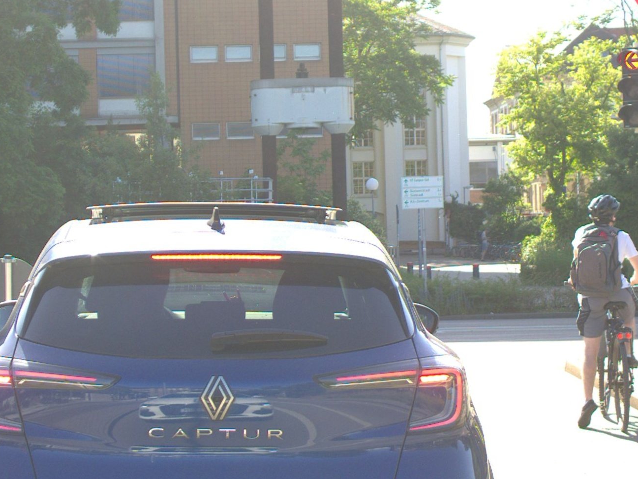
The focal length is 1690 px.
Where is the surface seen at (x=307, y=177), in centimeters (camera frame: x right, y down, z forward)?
(-43, -233, 6388)

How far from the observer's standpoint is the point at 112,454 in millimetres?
4847

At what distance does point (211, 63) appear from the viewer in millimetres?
79449

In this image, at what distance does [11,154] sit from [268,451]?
4843cm

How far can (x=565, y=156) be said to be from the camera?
77.1 m

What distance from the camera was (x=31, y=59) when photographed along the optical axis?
54.2 metres

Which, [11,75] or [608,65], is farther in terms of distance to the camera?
[608,65]

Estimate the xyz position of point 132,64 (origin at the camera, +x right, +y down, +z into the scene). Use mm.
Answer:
(-8802, -8186, 79447)

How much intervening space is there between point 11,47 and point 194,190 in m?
15.3

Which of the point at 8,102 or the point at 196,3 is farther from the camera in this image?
the point at 196,3

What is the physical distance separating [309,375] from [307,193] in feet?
193

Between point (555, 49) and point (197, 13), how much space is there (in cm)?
1682

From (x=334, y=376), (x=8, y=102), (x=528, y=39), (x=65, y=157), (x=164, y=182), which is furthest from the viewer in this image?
(x=528, y=39)

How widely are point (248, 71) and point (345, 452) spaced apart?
75199mm

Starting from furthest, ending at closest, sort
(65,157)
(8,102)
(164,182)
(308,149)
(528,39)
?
(528,39) → (308,149) → (65,157) → (8,102) → (164,182)

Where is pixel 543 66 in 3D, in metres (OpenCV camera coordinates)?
(10.54, -8.06, 79.39)

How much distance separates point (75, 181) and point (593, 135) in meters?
29.8

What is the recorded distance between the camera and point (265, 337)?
191 inches

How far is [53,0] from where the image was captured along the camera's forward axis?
55.8 meters

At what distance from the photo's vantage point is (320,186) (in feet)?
221

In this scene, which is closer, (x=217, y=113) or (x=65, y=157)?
(x=65, y=157)

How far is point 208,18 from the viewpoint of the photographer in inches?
3127

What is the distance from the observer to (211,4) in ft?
260
